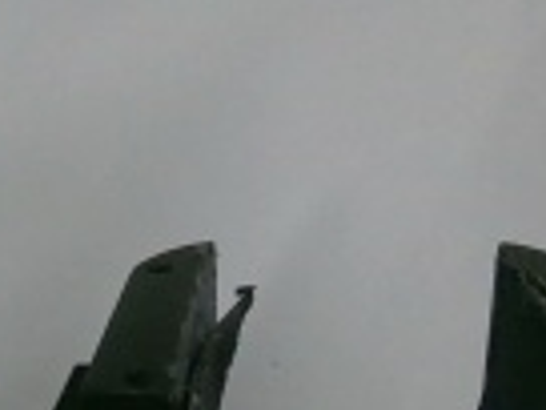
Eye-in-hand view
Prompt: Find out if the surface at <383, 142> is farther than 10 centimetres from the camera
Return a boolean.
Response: True

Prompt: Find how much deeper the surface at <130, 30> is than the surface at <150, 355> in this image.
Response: Subtracting the depth of the surface at <150, 355> from that of the surface at <130, 30> gives 15.2 centimetres.

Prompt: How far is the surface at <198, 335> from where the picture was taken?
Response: From where the picture was taken, the surface at <198, 335> is about 9.0 centimetres away.

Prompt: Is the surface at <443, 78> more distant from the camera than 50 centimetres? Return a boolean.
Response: False

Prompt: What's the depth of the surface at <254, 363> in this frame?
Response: The camera sees the surface at <254, 363> at a depth of 18.8 centimetres.

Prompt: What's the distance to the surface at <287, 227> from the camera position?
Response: The camera's distance to the surface at <287, 227> comes out to 20.6 centimetres.

